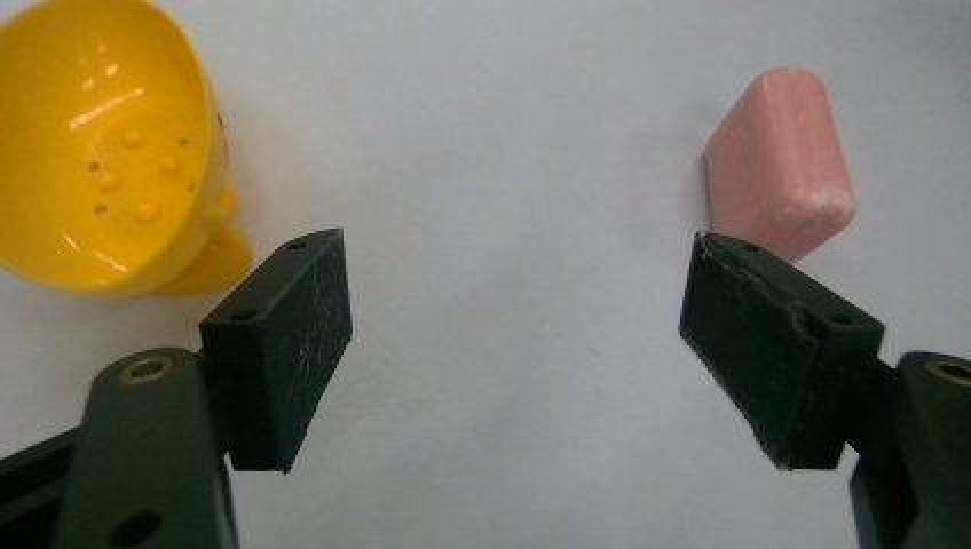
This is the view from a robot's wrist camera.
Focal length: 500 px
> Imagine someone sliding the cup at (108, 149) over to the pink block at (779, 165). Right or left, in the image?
right
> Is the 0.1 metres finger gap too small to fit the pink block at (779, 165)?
no
